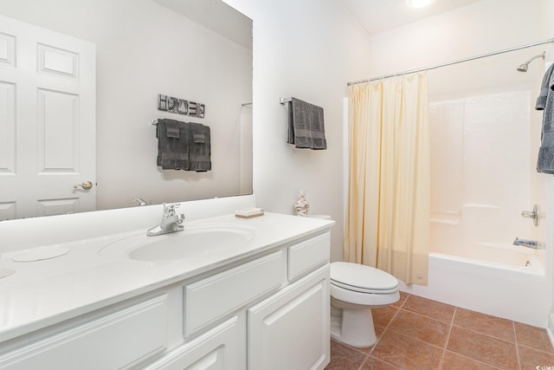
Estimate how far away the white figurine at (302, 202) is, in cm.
184.5
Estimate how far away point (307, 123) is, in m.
1.82
